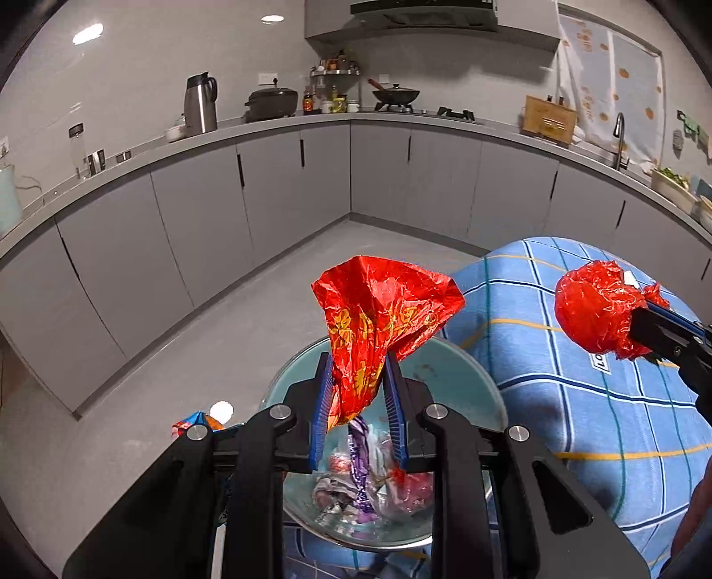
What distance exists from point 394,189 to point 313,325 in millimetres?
999

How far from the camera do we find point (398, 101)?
4.697ft

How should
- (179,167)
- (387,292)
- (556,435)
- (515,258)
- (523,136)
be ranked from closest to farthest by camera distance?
(387,292), (556,435), (515,258), (179,167), (523,136)

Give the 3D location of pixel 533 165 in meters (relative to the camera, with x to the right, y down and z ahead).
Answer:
(0.894, -0.644, 1.067)

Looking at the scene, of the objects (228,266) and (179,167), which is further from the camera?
(228,266)

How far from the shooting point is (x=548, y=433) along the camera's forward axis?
162mm

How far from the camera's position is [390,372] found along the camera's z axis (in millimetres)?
102

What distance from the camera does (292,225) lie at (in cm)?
143.9

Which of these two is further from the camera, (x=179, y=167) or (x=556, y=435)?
(x=179, y=167)

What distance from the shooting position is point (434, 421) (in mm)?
73

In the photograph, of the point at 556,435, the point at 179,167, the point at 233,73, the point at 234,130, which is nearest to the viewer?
the point at 556,435

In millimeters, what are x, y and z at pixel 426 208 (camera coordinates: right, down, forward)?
(417, -507, 1565)

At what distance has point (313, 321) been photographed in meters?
1.150

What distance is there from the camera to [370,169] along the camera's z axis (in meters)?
1.616

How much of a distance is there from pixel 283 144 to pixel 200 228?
1.850 ft

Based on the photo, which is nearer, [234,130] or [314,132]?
[234,130]

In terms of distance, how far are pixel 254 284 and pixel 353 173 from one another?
0.963m

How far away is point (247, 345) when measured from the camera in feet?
3.374

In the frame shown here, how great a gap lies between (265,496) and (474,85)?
84.42 inches

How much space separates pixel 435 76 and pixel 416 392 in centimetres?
216.5

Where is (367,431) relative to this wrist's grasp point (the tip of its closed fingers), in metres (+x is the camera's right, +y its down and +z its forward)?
(0.015, 0.143, 0.192)

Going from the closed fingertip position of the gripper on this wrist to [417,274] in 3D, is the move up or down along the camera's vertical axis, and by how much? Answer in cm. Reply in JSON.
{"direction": "up", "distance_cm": 4.4}

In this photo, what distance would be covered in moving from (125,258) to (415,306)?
1.028 m

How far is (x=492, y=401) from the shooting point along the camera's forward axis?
21.6 cm

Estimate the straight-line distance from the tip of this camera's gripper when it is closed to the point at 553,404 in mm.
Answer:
189

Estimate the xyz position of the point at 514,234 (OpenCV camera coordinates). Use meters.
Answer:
(0.879, -0.324, 1.333)

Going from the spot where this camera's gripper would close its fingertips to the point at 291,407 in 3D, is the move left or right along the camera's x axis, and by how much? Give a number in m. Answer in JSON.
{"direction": "left", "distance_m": 0.020}
